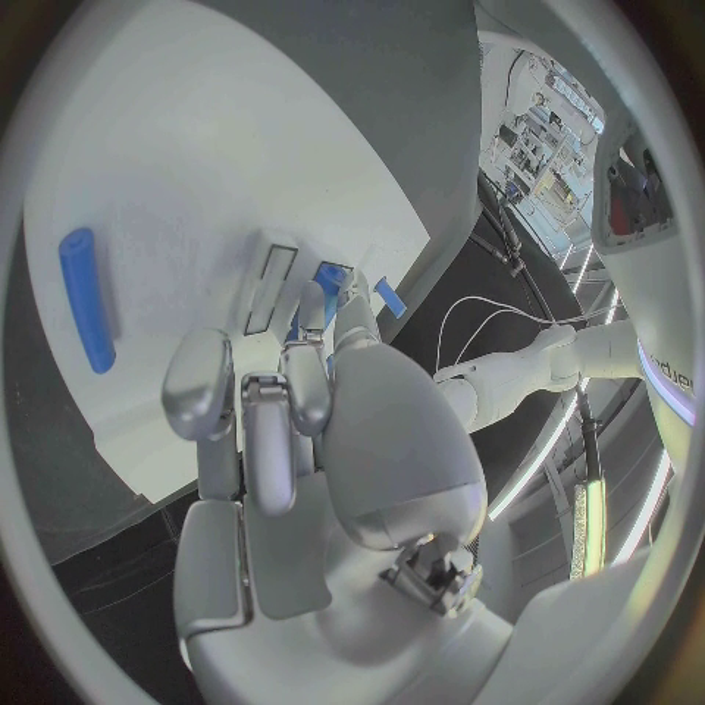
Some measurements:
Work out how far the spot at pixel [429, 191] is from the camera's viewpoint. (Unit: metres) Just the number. 0.190
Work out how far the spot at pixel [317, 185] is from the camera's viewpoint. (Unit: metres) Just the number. 0.098
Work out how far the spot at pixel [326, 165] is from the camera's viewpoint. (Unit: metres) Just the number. 0.091
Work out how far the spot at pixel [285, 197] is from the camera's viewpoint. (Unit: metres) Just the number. 0.089
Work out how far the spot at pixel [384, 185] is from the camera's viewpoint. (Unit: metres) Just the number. 0.135
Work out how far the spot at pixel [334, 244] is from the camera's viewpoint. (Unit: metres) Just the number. 0.143
